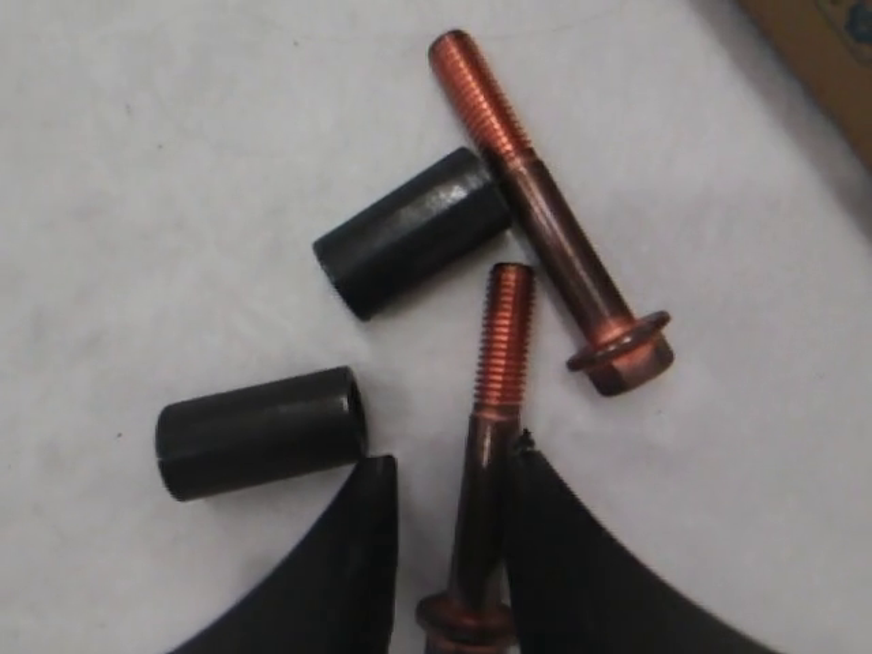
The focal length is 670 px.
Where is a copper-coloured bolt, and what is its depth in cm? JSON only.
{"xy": [628, 350], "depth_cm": 11.5}
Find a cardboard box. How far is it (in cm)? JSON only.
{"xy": [822, 37], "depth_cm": 11.8}
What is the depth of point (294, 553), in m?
0.086
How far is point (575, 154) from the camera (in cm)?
13.3
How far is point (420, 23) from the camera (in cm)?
13.3
